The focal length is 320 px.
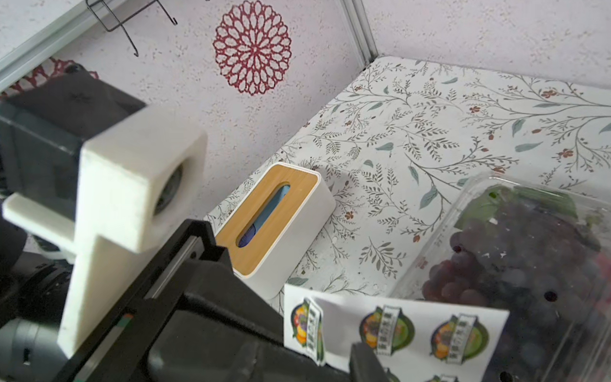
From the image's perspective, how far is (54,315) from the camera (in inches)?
5.42

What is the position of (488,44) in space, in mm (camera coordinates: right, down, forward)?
(311, -232, 540)

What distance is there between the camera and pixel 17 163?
85 millimetres

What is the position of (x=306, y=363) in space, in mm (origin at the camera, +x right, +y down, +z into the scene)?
(0, 58, 120)

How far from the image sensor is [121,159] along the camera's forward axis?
79 mm

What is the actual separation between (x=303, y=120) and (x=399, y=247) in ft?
1.500

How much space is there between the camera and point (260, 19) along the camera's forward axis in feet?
2.125

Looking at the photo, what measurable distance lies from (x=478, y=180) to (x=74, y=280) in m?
0.435

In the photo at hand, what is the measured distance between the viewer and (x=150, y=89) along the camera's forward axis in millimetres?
591

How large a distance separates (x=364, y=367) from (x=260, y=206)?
1.407ft

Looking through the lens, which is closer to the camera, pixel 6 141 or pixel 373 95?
pixel 6 141

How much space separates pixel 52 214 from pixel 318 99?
0.740m

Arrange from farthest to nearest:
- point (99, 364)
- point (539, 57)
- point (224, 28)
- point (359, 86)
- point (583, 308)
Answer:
point (359, 86), point (224, 28), point (539, 57), point (583, 308), point (99, 364)

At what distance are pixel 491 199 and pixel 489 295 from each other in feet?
0.285

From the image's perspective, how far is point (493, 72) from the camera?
530 millimetres

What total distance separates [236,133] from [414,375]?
646 millimetres

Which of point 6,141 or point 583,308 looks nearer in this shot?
point 6,141

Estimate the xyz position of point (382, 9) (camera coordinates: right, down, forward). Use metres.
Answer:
(0.166, -0.364, 0.680)

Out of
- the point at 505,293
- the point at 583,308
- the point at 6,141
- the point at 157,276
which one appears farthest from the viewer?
the point at 505,293

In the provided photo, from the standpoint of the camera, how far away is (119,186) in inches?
3.14

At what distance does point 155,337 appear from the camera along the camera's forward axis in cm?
11.8

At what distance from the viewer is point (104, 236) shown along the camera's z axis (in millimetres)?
92

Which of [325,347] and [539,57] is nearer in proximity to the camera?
[325,347]
